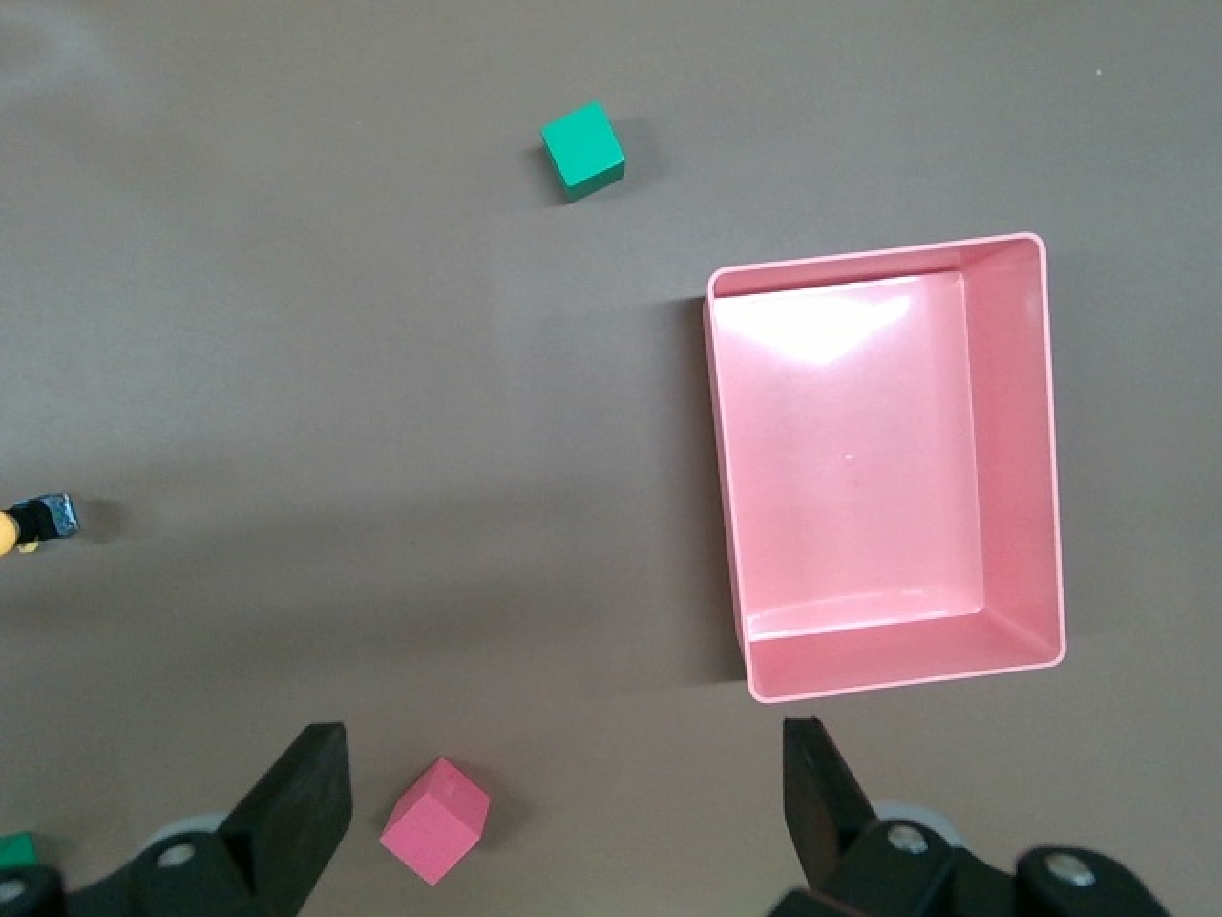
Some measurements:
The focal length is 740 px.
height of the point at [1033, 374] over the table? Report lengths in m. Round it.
Its height is 0.07 metres.

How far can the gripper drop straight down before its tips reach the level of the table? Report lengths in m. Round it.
The tips are 0.47 metres up.

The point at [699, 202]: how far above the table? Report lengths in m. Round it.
Its height is 0.00 metres.

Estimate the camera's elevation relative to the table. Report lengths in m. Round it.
It's 0.63 metres up.

